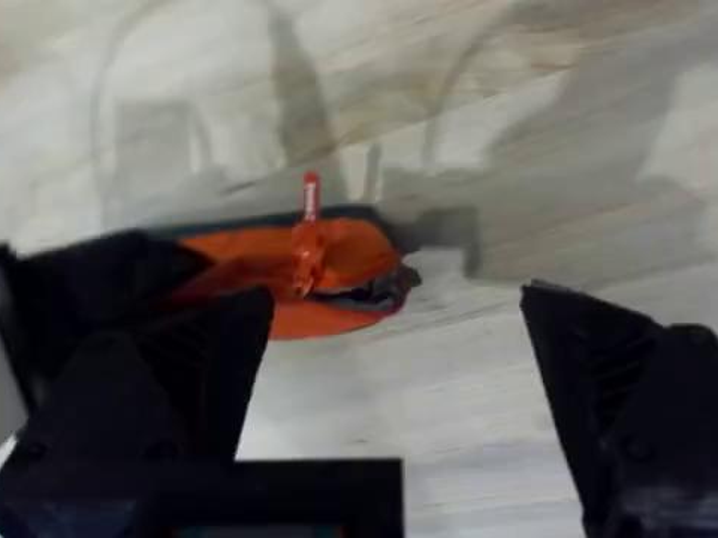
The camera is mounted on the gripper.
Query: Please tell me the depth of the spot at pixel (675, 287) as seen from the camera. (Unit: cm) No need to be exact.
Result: 33
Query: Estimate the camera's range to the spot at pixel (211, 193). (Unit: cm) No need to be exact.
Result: 40
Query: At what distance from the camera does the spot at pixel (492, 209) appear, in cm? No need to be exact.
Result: 35
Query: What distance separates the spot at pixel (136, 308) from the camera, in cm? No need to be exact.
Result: 30
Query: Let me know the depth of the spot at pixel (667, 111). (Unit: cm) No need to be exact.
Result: 31
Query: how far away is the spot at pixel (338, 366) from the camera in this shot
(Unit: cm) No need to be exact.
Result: 41
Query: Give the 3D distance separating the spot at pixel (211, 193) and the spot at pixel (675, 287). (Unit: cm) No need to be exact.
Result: 32
